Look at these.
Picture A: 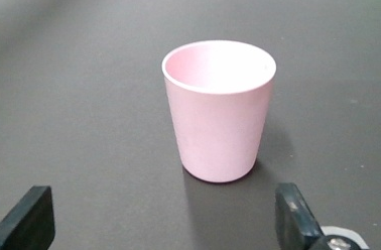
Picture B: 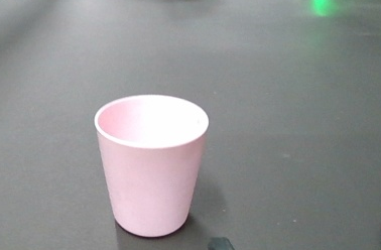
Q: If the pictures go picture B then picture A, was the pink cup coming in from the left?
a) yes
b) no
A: a
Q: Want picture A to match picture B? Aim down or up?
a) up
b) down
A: a
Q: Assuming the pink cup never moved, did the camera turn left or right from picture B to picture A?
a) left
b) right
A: a
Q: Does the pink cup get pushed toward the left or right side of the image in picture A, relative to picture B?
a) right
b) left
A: a
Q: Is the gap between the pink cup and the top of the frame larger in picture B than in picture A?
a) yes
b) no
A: a
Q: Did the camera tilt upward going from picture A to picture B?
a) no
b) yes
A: b
